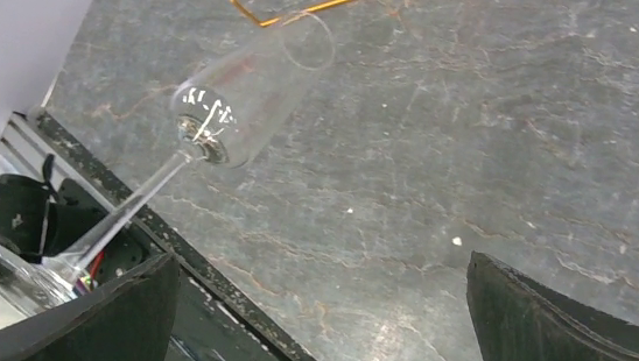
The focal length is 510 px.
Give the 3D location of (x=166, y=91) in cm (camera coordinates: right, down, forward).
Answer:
(-18.2, -10.5, 60.6)

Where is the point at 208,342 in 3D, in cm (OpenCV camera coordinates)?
(-10.9, 16.0, 48.7)

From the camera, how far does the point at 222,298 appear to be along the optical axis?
495 millimetres

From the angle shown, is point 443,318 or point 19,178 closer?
point 443,318

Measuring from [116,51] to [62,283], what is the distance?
20.96 inches

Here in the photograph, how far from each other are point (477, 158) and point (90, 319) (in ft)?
1.13

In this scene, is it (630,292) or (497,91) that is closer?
(630,292)

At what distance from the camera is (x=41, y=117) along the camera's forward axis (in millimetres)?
747

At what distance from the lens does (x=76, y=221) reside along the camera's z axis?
575mm

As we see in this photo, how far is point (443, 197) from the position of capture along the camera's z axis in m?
0.40

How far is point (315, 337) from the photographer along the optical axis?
0.43 m

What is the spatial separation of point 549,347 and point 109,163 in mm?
627

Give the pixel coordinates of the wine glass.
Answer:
(247, 98)

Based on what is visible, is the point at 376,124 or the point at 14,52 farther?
the point at 14,52

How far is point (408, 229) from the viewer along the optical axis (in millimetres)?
408

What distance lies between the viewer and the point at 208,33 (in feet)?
1.93

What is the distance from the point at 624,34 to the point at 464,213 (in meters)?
0.17

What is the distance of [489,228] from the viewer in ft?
1.23
